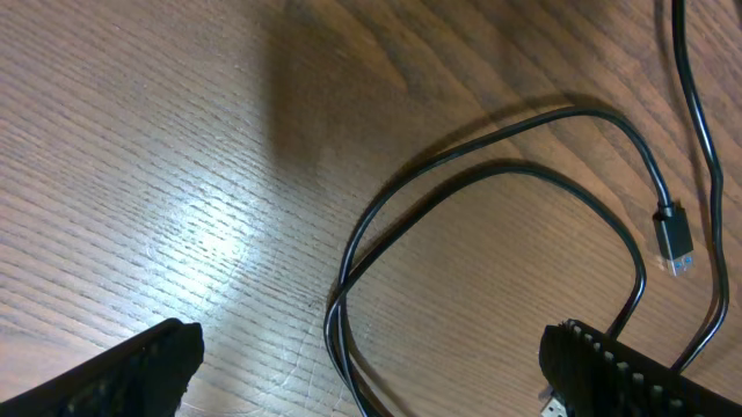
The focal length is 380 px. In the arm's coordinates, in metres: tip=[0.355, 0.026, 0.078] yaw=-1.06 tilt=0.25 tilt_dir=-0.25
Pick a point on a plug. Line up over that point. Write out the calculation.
Plug: at (670, 219)
Going straight down, the gripper lands at: (339, 229)
Offset right in the picture ≈ 0.177 m
Offset up in the picture ≈ -0.001 m
Picture right, in the arm's axes = (cos(yaw), sin(yaw)) = (cos(-1.06), sin(-1.06)) = (0.489, -0.872)
Picture up, in the arm's axes = (-sin(yaw), cos(yaw)) = (0.872, 0.489)
Move = offset right · picture right + offset up · picture up = 0.177 · (0.489, -0.872) + (-0.001) · (0.872, 0.489) = (0.086, -0.155) m
Goal = tip + move = (0.355, 0.026) + (0.086, -0.155) = (0.441, -0.129) m
Distance to move = √(0.086² + (-0.155)²) = 0.177 m
Already lined up (within 0.02 m)? 0.177 ≥ 0.02, so no
